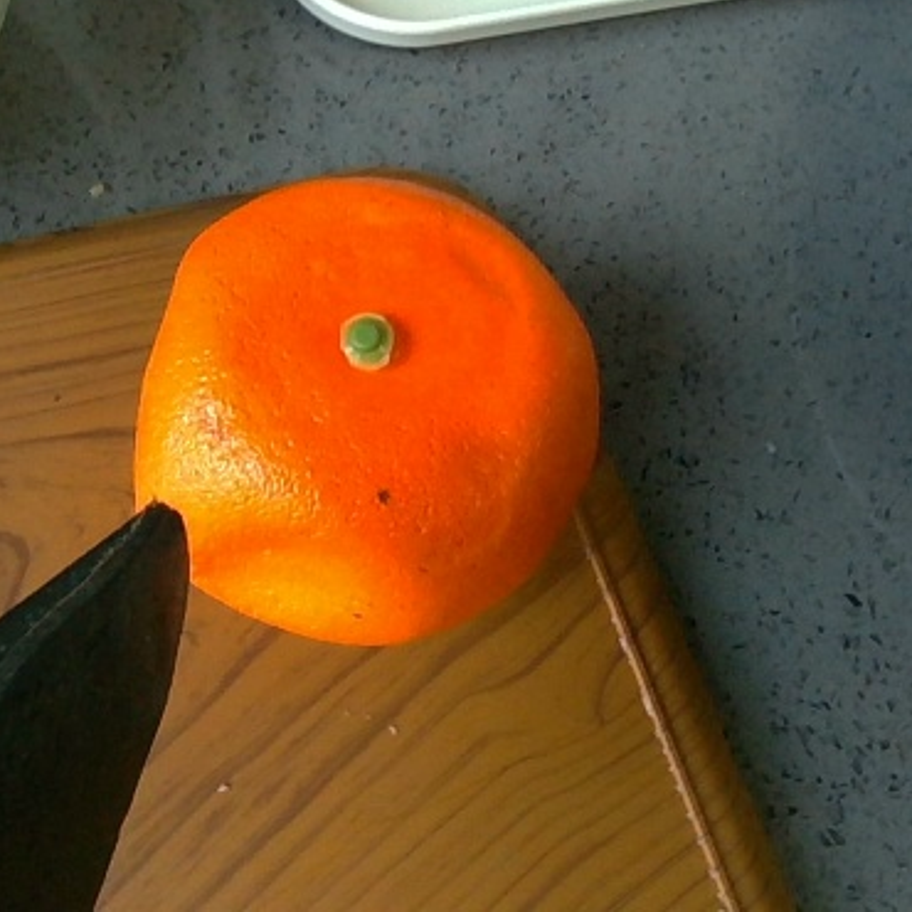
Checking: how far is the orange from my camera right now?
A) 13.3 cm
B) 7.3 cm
A
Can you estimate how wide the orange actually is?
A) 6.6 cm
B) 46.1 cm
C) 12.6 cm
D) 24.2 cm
A
